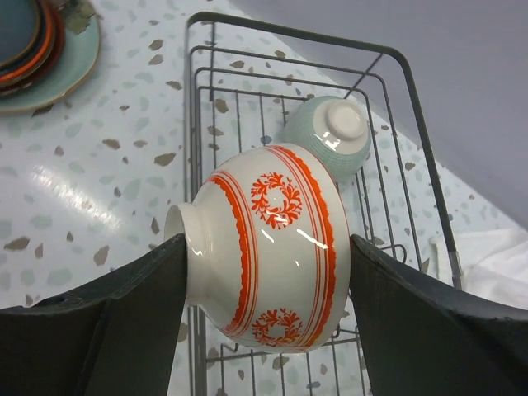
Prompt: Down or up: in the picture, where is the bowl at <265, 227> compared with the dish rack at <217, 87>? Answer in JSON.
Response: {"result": "down"}

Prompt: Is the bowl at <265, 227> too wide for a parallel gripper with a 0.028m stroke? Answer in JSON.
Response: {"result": true}

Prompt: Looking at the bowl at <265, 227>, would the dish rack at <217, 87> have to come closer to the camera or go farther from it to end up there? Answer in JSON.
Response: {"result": "closer"}

